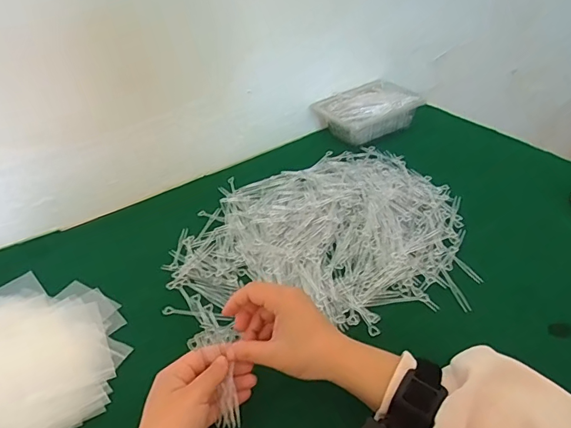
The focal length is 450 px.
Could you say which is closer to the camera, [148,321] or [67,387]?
[67,387]

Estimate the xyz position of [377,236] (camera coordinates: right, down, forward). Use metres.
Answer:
(0.121, 0.029, 0.587)

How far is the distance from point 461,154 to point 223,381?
1.709 ft

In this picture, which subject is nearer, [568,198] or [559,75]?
[568,198]

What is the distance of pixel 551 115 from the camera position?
4.016 feet

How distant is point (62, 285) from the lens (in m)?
0.590

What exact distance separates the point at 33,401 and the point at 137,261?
0.213 metres

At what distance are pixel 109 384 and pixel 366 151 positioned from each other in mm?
521

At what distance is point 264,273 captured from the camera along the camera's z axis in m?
0.566

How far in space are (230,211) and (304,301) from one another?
0.303 meters

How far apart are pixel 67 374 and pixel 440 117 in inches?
27.86

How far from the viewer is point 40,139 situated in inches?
26.14

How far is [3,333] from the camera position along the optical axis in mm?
523

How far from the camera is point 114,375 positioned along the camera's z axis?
0.481 metres

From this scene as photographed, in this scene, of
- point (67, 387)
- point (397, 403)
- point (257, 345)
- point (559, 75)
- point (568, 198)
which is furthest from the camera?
point (559, 75)

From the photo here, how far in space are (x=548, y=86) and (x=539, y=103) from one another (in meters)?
0.049

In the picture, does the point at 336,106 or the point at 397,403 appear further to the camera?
the point at 336,106

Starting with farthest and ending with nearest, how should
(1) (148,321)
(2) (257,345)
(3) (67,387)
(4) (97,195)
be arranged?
1. (4) (97,195)
2. (1) (148,321)
3. (3) (67,387)
4. (2) (257,345)

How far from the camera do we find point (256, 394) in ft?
1.402

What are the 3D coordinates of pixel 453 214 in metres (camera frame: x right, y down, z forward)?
(0.231, 0.001, 0.610)

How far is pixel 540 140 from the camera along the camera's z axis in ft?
4.142

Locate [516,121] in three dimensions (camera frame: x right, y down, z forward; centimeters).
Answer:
(64.2, -25.8, 122.2)

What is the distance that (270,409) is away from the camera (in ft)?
1.387
